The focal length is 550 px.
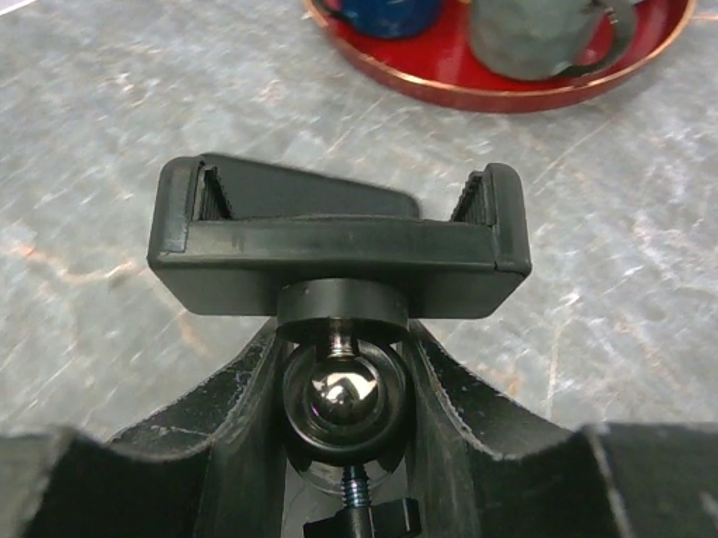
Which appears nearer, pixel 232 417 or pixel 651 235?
pixel 232 417

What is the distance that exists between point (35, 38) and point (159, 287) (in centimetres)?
25.4

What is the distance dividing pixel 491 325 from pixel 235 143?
0.203 m

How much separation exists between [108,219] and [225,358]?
0.123 metres

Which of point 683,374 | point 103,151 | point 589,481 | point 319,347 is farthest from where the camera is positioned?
point 103,151

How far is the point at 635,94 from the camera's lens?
1.243 feet

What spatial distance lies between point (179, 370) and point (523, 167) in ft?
0.794

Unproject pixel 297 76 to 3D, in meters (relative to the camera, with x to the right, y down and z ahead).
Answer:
(-0.045, -0.139, 0.393)

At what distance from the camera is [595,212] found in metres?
0.336

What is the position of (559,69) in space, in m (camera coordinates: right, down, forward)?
(0.133, -0.132, 0.360)

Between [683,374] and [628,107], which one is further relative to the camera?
[628,107]

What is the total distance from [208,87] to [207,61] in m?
0.027

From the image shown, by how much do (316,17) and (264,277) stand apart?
0.327m

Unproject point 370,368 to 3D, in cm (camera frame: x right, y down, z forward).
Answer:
(0.2, 1.9, 10.8)

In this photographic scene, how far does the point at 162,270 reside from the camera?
0.105 meters

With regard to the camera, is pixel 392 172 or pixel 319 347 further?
pixel 392 172

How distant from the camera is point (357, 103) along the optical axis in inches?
14.94

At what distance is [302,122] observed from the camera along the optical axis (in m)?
0.372

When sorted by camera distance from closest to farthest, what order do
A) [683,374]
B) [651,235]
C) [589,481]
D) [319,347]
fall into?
[589,481] → [319,347] → [683,374] → [651,235]

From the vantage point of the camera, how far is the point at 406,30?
39.1 centimetres

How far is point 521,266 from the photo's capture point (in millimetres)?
110

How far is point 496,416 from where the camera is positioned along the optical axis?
0.271 ft

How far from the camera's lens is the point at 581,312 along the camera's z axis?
307mm
